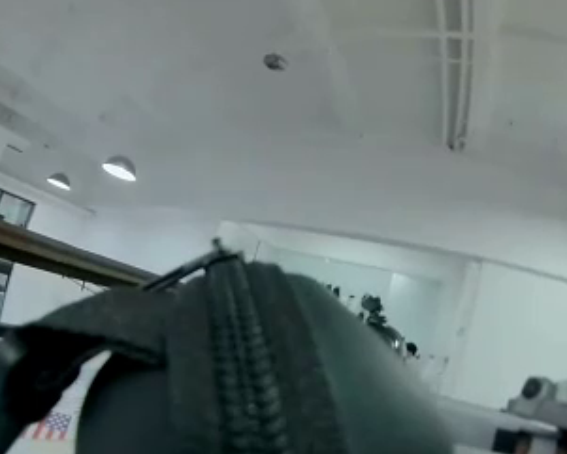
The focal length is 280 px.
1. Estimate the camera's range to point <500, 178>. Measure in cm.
291 centimeters or so.
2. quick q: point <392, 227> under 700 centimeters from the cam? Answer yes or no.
yes
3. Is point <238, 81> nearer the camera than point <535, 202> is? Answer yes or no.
no
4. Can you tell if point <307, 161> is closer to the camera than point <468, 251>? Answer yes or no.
no
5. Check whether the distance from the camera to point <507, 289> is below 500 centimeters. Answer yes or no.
yes
